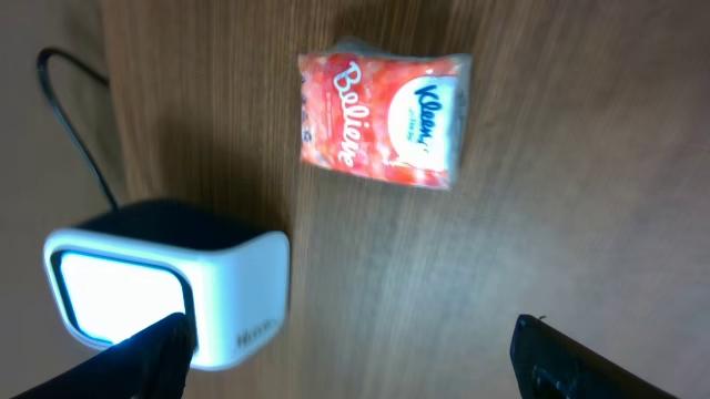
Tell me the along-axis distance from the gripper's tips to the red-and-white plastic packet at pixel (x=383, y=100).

0.08 meters.

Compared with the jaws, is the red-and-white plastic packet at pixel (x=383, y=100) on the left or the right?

Right.

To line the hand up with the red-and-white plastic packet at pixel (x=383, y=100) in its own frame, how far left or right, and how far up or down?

0.01 meters to the right and 0.05 meters up.

